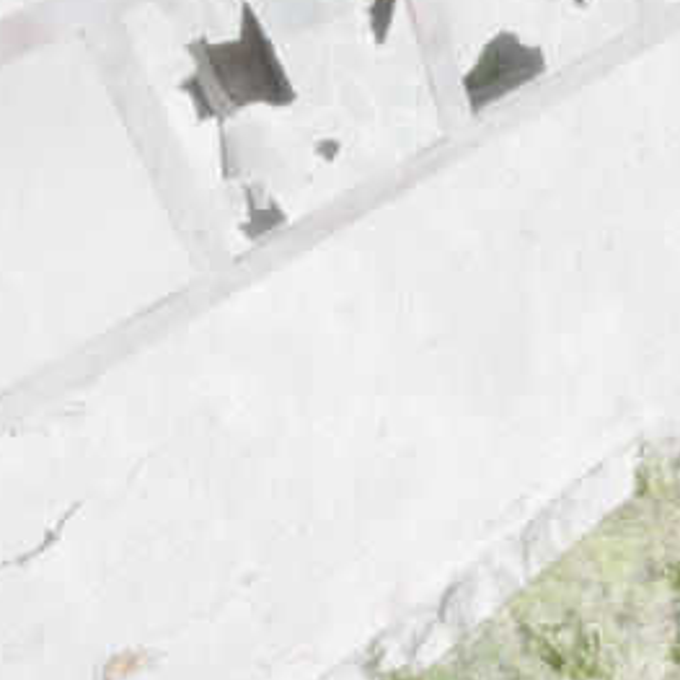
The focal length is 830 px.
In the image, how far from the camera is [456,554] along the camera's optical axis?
4694 mm

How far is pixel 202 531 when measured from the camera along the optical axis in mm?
3757

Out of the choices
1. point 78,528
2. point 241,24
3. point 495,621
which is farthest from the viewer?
point 241,24

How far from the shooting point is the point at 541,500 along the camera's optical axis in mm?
4917

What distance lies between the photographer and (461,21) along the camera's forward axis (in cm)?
1115

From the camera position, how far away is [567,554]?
5.18m

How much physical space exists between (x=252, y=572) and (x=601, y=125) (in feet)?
9.13

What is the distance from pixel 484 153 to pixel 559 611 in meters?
2.73

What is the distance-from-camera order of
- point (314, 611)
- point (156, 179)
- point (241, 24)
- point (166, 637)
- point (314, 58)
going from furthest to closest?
1. point (314, 58)
2. point (241, 24)
3. point (314, 611)
4. point (166, 637)
5. point (156, 179)

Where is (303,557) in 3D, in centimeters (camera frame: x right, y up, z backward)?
(-17, -103, -412)

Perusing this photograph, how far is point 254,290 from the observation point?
3.45m

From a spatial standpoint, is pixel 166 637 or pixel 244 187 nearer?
pixel 166 637

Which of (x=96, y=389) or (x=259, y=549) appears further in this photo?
(x=259, y=549)

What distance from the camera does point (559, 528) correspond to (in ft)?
16.7

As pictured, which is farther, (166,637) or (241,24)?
(241,24)

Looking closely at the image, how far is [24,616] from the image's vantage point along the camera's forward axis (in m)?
3.46

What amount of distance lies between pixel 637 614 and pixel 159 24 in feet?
27.7

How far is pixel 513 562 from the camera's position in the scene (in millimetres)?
4979

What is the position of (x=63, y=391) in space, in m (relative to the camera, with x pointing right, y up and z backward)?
(-1.06, -0.18, -3.23)

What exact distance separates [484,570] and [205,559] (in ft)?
5.93

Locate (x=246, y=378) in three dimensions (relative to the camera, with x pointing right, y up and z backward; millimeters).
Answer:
(-396, -152, -3585)

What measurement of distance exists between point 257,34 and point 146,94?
6855 millimetres

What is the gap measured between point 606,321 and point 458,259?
1.21 metres
